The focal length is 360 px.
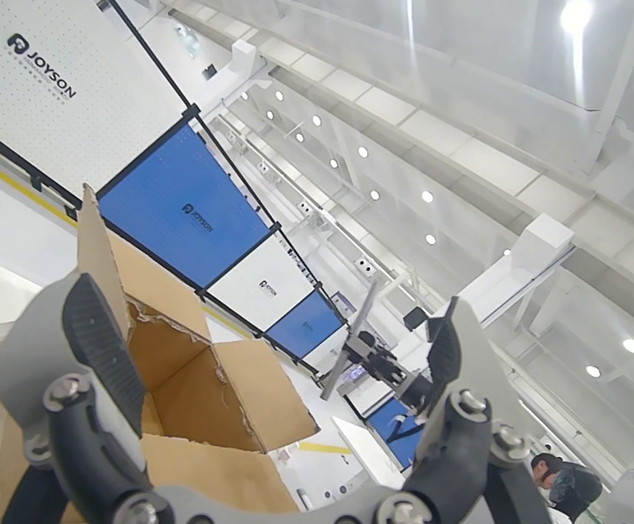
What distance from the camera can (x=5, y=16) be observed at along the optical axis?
5.184 ft

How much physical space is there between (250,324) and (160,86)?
2.987 metres

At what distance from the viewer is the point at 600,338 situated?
18.618 feet

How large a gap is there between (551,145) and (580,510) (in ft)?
15.619

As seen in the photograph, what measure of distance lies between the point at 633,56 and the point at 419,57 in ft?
8.903

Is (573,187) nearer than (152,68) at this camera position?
No

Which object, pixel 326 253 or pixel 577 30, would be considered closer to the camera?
pixel 577 30

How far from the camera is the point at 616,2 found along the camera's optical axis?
11.482ft

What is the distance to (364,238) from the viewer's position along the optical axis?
25.260 ft

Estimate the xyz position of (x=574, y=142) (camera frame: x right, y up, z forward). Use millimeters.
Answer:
(3269, 1516, 4841)

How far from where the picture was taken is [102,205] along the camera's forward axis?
8.064ft

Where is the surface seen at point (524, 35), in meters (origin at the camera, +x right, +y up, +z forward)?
(2.431, 2.664, 4.441)

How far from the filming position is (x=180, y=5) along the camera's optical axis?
24.838ft

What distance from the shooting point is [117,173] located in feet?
7.837

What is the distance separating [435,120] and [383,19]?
67.35 inches

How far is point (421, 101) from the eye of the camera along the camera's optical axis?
19.926 feet

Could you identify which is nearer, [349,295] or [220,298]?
[220,298]
